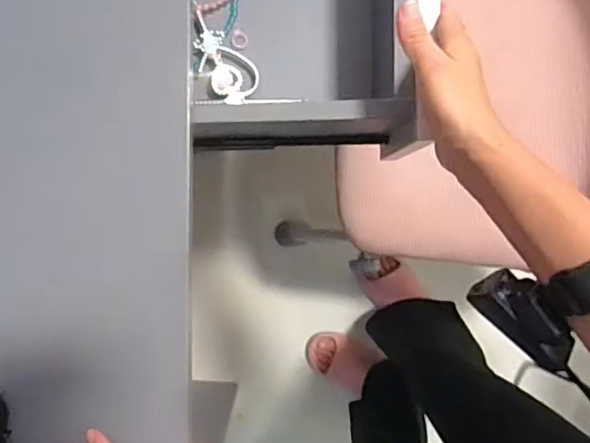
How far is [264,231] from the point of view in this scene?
1.187m

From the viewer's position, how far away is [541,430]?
58.9 centimetres

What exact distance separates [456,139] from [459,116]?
0.016 m

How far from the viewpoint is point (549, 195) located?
0.342 metres

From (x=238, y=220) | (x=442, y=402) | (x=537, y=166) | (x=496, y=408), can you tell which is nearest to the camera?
(x=537, y=166)

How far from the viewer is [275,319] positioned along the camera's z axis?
119.7cm

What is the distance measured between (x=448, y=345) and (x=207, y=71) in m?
0.472

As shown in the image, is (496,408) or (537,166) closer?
(537,166)

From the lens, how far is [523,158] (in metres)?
0.349

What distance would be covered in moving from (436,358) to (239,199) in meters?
0.595

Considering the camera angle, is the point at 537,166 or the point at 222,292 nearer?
the point at 537,166

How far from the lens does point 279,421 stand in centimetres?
119.1

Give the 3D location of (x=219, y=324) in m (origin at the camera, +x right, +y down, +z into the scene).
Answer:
(-0.187, 0.245, 1.183)

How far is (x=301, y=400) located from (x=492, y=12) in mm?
882

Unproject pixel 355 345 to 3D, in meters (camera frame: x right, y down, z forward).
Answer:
(0.122, 0.271, 1.145)

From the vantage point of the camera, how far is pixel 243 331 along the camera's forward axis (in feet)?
3.924

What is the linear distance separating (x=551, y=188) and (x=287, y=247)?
2.874 feet

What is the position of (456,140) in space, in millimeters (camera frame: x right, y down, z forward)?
(106, -57, 362)

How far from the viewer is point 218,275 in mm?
1173

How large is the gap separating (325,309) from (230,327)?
0.746 feet

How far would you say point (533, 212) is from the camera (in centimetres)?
34.7

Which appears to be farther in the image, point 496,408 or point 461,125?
point 496,408

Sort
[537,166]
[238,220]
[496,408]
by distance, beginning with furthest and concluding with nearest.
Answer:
[238,220]
[496,408]
[537,166]
